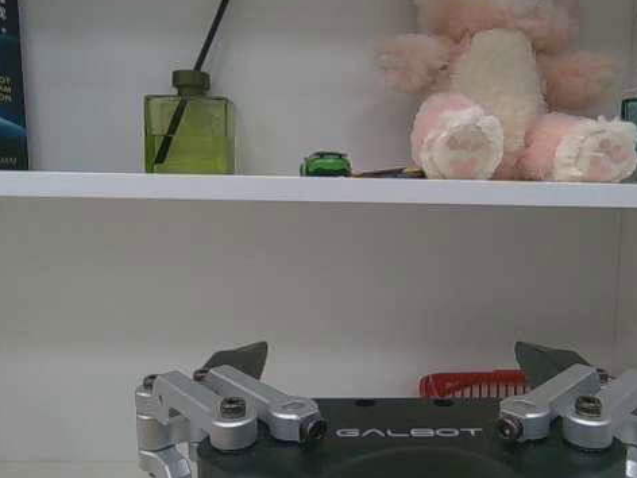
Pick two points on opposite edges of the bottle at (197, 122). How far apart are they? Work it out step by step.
Real size ≈ 9.4 cm
Edge pixels: (145, 122), (234, 122)
Size in the image = 234 − 145 = 89 px
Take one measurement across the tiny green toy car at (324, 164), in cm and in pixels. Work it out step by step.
Real size ≈ 4.3 cm
Edge pixels: (301, 164), (350, 164)
Size in the image = 350 − 301 = 49 px
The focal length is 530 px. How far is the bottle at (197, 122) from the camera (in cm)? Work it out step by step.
Depth = focal length × real size / size in the image = 530 × 9.4 / 89 = 56.0 cm
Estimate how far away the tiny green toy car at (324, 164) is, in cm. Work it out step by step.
Depth = focal length × real size / size in the image = 530 × 4.3 / 49 = 46.5 cm
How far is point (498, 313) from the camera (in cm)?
64.8
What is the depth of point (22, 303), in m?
0.621
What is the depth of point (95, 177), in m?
0.382
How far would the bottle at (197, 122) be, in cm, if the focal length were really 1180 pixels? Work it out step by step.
Depth = focal length × real size / size in the image = 1180 × 9.4 / 89 = 124.6 cm
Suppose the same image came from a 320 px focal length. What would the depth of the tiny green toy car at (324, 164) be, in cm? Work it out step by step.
Depth = focal length × real size / size in the image = 320 × 4.3 / 49 = 28.1 cm
